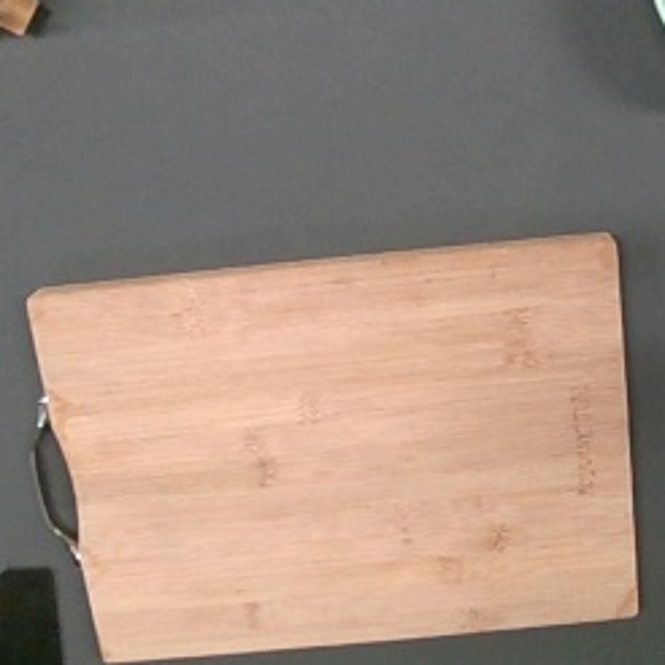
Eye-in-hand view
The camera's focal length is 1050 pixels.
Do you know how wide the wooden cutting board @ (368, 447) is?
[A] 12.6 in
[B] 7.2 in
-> [A] 12.6 in
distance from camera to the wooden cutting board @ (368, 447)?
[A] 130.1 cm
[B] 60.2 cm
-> [B] 60.2 cm
